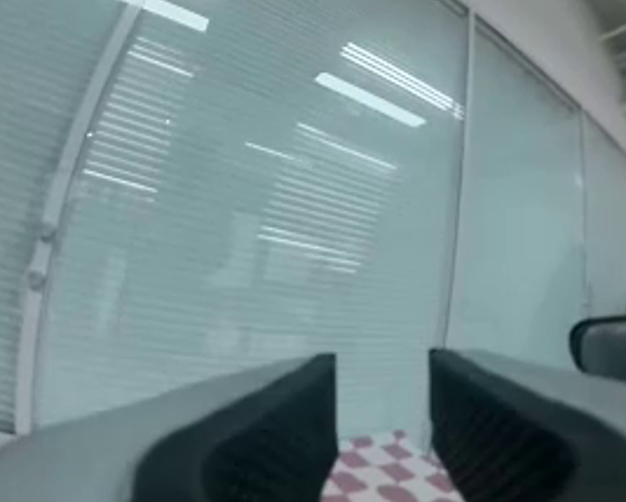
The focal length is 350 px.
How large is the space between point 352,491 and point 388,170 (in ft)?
2.757

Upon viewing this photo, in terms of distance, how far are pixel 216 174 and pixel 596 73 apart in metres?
2.614

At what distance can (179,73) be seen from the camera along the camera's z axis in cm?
76.3

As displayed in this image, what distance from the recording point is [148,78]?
0.733 m

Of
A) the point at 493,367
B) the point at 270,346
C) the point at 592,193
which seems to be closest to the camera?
the point at 493,367

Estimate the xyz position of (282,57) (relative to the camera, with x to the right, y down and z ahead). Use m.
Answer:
(-0.096, -0.520, 0.874)

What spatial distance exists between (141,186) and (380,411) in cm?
88.1

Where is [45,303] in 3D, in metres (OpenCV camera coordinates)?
(-0.543, 0.124, 0.664)

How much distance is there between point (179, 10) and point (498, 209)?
128.2cm

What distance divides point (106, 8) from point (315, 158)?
0.642 metres

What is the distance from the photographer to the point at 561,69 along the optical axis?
1545 millimetres

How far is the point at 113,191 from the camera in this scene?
722 millimetres

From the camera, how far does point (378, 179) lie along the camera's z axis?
102.0 cm

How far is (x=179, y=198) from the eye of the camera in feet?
2.580

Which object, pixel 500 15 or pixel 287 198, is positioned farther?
pixel 500 15

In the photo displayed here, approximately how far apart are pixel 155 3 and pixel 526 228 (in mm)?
1568

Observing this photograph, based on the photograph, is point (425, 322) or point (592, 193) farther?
point (592, 193)

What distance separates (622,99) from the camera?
203.0 centimetres

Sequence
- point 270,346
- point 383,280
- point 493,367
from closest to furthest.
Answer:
1. point 493,367
2. point 270,346
3. point 383,280

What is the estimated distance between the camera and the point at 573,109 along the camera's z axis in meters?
1.642

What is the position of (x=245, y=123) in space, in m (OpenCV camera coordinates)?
(-0.175, -0.312, 0.843)

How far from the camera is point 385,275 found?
1.035 meters

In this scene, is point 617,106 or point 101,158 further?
point 617,106
